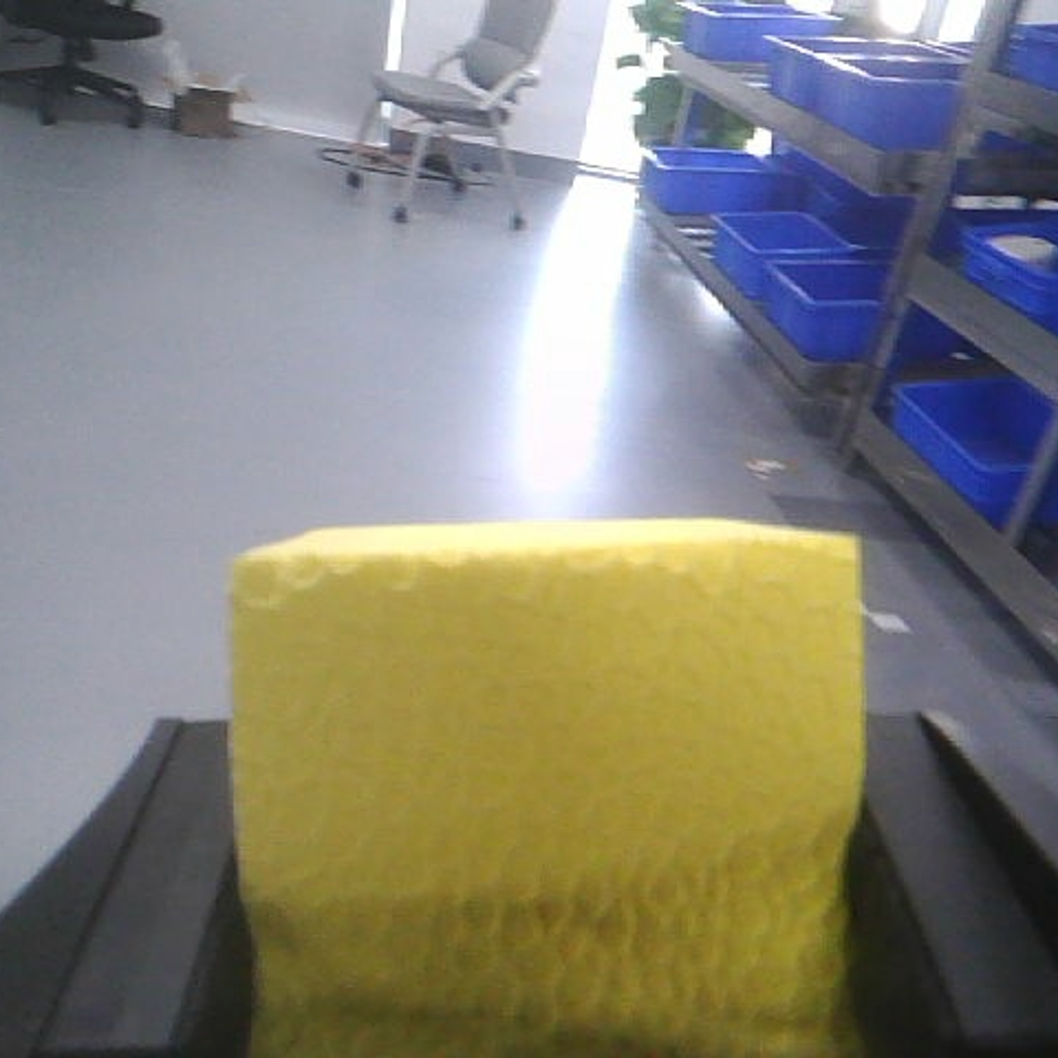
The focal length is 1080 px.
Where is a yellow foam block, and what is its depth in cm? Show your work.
Position in the image: (547, 761)
Opposite edges: (236, 789), (858, 789)
Size in the image = 858 - 236 = 622 px
True size ≈ 5.1 cm
Depth = focal length × true size / size in the image = 1080 × 5.1 / 622 = 8.9 cm
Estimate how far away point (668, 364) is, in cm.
332.5
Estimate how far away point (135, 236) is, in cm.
335.8
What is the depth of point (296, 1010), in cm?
8.7
